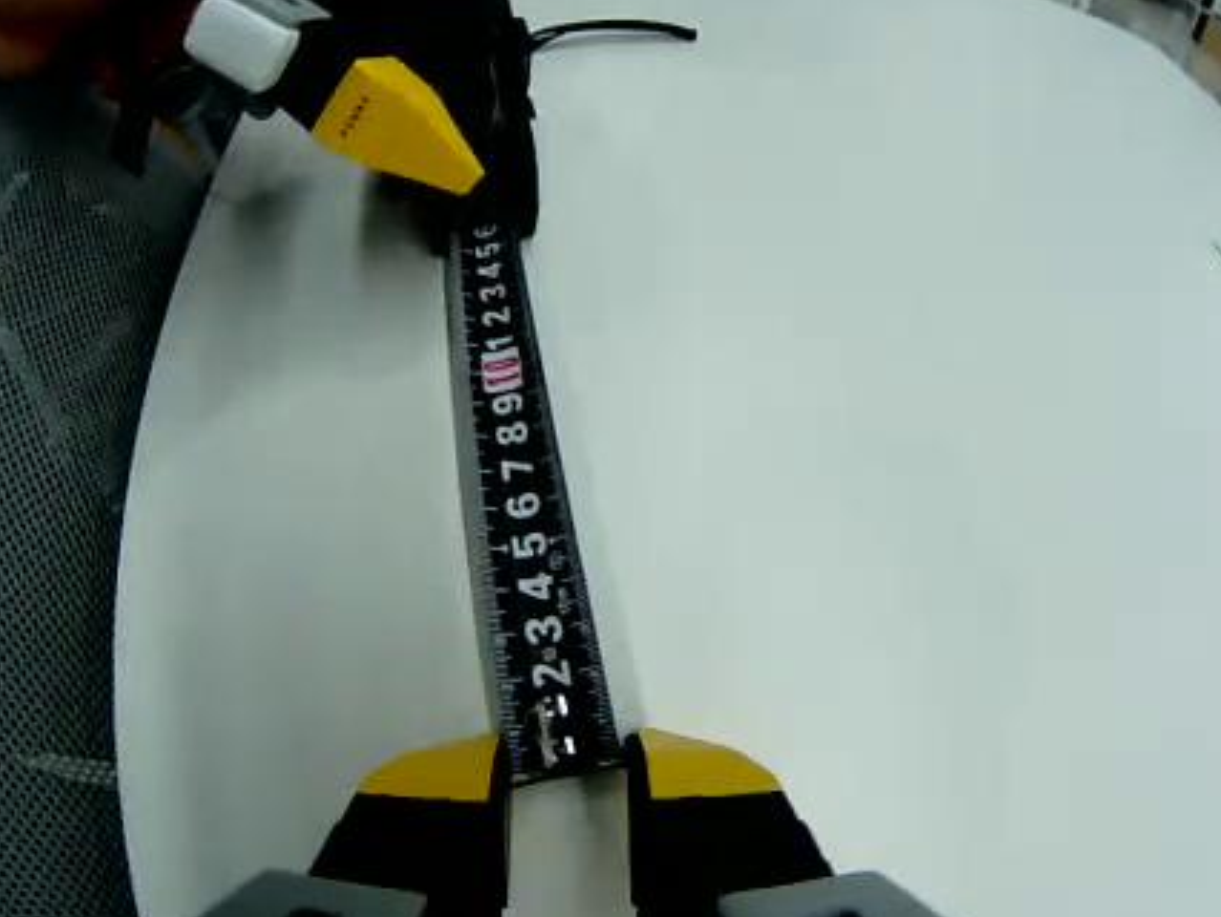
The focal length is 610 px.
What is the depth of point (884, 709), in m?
0.122
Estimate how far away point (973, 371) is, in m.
0.164
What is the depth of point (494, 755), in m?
0.097
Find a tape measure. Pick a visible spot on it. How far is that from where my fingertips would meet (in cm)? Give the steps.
Where the fingertips would meet: at (590, 728), depth ≈ 12.5 cm
Tape measure: at (548, 680), depth ≈ 11.6 cm
Ahead = object depth - fingertip depth = 11.6 - 12.5 = -0.9 cm
Right of the fingertips ≈ -0.9 cm
Down from the fingertips ≈ -1.6 cm
Total distance = √(ahead² + right² + down²) = √((-0.9)² + (-0.9)² + (-1.6)²) = 2.0 cm
